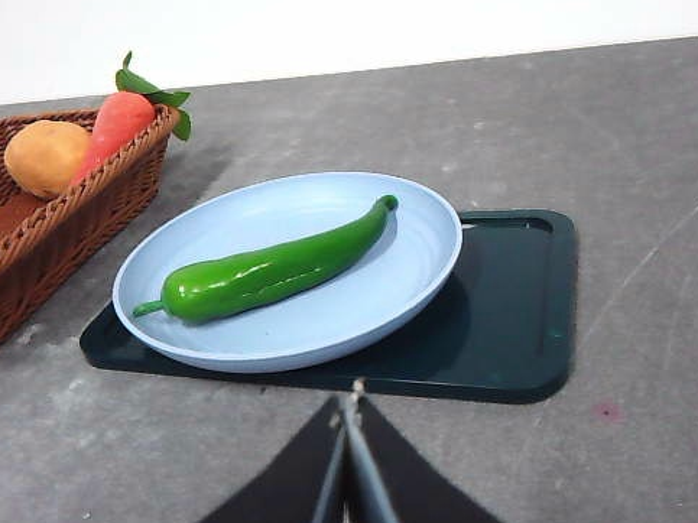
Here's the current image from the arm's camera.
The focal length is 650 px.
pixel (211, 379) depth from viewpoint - 0.338m.
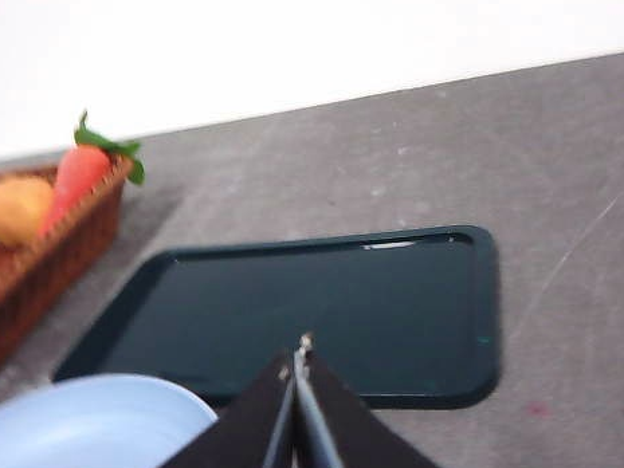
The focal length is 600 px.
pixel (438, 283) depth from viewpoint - 0.373m.
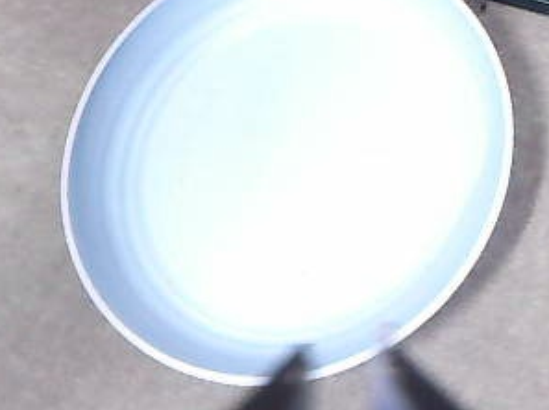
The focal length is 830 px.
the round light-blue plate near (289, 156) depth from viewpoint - 0.378m.
